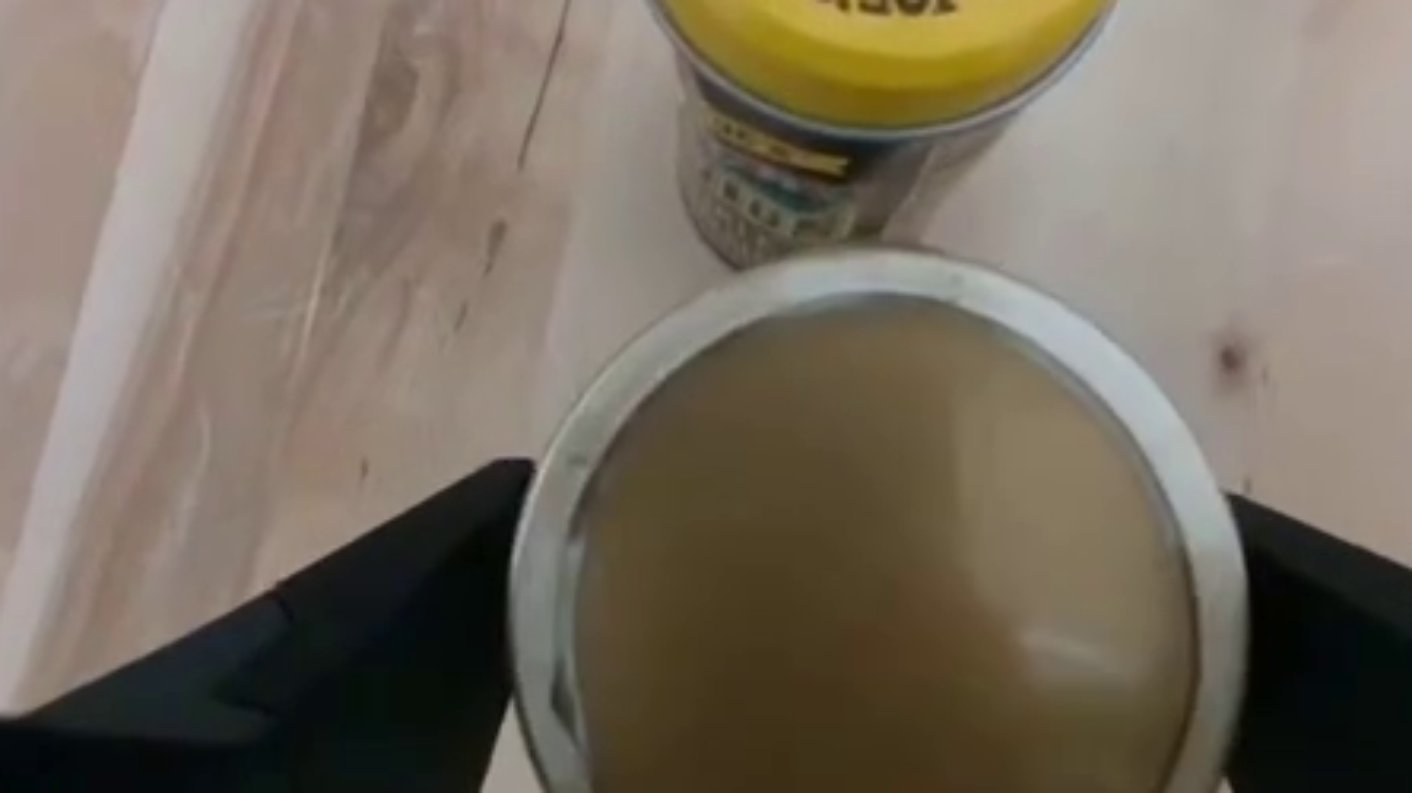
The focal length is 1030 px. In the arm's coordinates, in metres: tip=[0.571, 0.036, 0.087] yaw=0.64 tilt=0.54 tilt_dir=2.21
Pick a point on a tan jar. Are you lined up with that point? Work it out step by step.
Tan jar: at (877, 591)
Spot straight below the gripper: (851, 513)
Error right in the image ≈ -0.001 m
Error up in the image ≈ -0.007 m
Image right, in the arm's axes = (cos(yaw), sin(yaw)) = (cos(0.64), sin(0.64)) = (0.802, 0.597)
Image up, in the arm's axes = (-sin(yaw), cos(yaw)) = (-0.597, 0.802)
Move = error right × image right + error up × image up = -0.001 × (0.802, 0.597) + (-0.007) × (-0.597, 0.802) = (0.003, -0.006) m
Goal = tip + move = (0.571, 0.036) + (0.003, -0.006) = (0.574, 0.030) m
Distance to move = √(0.003² + (-0.006)²) = 0.007 m
Lined up (within 0.02 m)? 0.007 < 0.02, so yes
